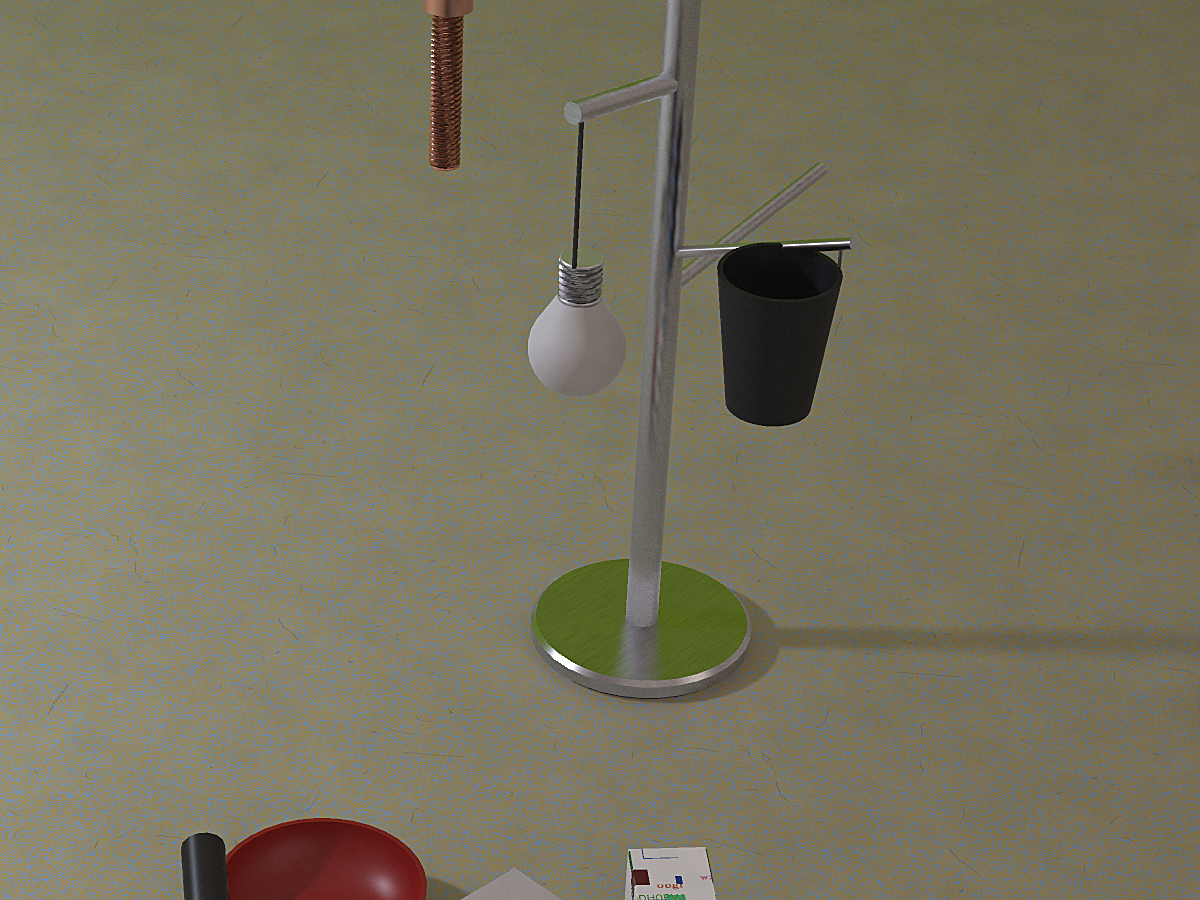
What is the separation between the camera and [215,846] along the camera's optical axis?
1.464 meters

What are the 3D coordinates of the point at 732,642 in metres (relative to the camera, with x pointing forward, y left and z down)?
(1.856, -0.083, 0.121)

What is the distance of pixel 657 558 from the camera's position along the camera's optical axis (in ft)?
6.042

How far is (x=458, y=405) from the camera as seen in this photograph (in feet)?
6.933

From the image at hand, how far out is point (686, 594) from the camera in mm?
1899

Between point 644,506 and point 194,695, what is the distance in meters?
0.299

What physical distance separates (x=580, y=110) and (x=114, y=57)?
3.533 feet

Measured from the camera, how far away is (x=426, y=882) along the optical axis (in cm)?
161.9

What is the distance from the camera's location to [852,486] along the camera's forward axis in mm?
2046

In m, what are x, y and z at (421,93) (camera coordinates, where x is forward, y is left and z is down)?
(2.556, 0.155, -0.309)

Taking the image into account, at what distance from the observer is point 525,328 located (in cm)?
221.3

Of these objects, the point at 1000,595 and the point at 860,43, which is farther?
the point at 860,43

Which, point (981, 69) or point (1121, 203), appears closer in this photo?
point (1121, 203)

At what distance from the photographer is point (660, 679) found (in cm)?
181.9

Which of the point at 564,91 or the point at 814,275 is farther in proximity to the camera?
the point at 564,91

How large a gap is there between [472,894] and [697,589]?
13.89 inches

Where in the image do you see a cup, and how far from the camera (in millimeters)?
(774, 329), 1623 millimeters

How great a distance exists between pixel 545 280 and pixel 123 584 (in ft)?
1.671
